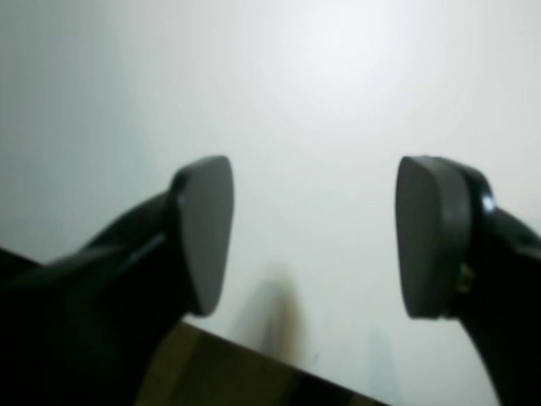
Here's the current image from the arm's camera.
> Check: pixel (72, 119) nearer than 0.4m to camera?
yep
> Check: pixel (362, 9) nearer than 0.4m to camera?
yep
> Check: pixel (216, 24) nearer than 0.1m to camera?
nope
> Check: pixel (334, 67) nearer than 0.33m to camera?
yep
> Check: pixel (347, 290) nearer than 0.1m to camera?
nope
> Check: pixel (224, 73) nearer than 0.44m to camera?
yep
